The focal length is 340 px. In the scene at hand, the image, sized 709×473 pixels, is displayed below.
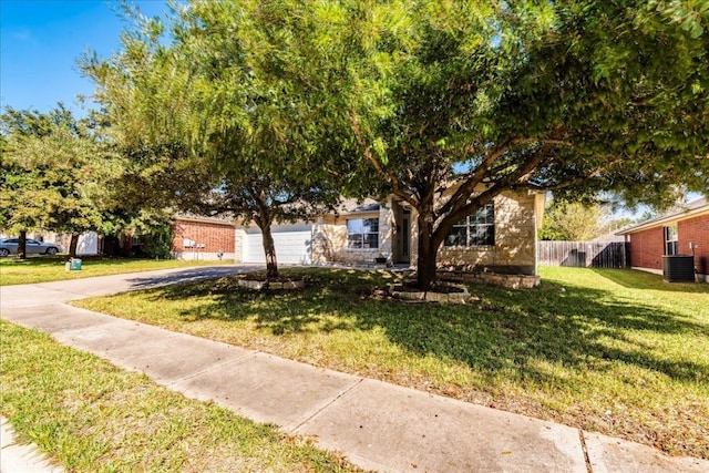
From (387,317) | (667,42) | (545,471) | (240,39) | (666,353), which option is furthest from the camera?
(387,317)

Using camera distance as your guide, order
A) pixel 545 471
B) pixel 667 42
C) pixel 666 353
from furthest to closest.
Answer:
pixel 666 353 → pixel 667 42 → pixel 545 471

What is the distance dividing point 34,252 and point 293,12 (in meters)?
37.4

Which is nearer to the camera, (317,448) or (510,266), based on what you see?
(317,448)

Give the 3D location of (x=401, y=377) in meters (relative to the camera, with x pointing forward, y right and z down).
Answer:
(3.85, 0.54, 1.60)

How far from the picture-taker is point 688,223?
14.4 metres

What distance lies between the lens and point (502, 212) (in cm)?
1232

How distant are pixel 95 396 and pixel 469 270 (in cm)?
1146

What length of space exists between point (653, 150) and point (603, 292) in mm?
7178

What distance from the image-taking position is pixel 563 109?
389 centimetres

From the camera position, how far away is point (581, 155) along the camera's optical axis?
18.6 ft

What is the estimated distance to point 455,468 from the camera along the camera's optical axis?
235 cm

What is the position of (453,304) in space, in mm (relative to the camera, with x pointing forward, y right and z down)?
(7879, 2308, 1573)

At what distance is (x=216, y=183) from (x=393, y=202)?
29.2ft

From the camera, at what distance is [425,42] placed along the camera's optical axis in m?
4.43

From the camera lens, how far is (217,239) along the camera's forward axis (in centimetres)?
2672

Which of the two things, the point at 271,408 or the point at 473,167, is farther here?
the point at 473,167

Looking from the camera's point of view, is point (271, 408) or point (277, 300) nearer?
point (271, 408)

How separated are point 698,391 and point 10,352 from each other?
8431 millimetres

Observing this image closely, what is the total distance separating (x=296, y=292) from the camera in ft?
30.9

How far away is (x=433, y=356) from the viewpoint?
4453 mm

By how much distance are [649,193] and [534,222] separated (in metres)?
3.79

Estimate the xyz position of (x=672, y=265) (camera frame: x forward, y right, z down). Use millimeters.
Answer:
(13117, 12345, 1116)
